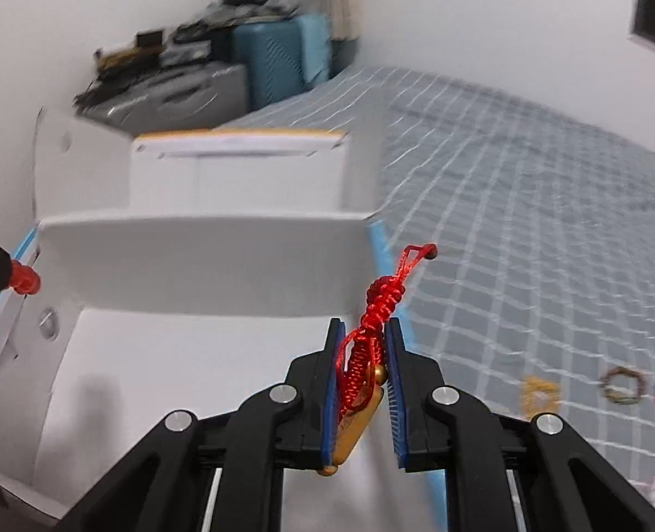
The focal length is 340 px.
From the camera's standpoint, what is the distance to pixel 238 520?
0.042 meters

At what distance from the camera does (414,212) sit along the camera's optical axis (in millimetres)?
503

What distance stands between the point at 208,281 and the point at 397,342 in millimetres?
248

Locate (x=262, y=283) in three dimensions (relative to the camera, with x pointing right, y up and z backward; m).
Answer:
(-0.060, -0.016, -0.310)

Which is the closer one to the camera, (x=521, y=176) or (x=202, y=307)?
(x=202, y=307)

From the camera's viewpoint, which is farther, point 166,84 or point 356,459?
point 166,84

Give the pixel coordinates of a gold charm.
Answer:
(357, 427)

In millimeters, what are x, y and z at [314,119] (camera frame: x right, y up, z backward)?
(-39, 364, -791)

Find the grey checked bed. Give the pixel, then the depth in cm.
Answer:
(578,219), 53.0 cm

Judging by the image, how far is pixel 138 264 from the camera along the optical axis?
11.41 inches

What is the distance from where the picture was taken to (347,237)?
27.9 cm

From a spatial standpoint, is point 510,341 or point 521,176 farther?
point 521,176

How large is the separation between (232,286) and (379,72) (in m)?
1.034

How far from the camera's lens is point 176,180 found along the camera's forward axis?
47.1 cm

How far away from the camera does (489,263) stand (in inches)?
16.17

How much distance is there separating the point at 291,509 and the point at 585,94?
4.148 ft

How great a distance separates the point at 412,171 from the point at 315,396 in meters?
0.604

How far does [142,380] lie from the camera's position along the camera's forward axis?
0.910 ft

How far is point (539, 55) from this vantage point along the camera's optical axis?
0.783 meters
